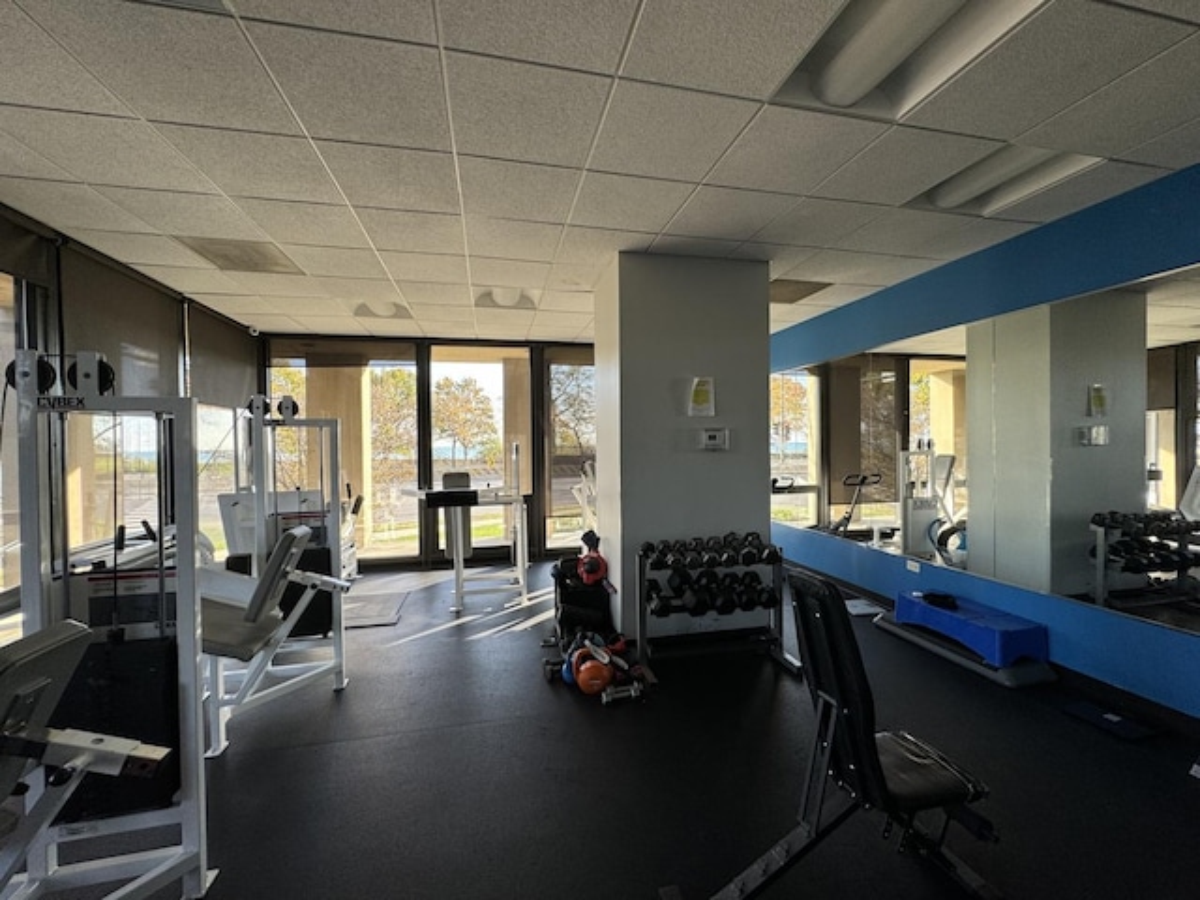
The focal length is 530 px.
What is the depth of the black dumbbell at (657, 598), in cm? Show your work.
Edge pixels: (655, 578), (658, 617)
Physical span ≈ 24.7 cm
Span in the image = √((658 − 655)² + (617 − 578)²) = 39 px
Distance from the camera = focal length × physical span / span in the image = 530 × 24.7 / 39 = 335.7 cm
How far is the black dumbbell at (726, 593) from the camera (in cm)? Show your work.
Edge pixels: (727, 571), (726, 615)
Physical span ≈ 27.6 cm
Span in the image = √((727 − 726)² + (615 − 571)²) = 44 px
Distance from the camera = focal length × physical span / span in the image = 530 × 27.6 / 44 = 332.5 cm
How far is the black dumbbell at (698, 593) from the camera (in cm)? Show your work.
Edge pixels: (700, 569), (700, 616)
Physical span ≈ 29.3 cm
Span in the image = 616 − 569 = 47 px
Distance from the camera = focal length × physical span / span in the image = 530 × 29.3 / 47 = 330.4 cm
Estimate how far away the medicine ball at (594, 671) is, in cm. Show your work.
Edge pixels: (588, 647), (588, 695)
Physical span ≈ 26.8 cm
Span in the image = 695 − 647 = 48 px
Distance from the camera = focal length × physical span / span in the image = 530 × 26.8 / 48 = 295.9 cm
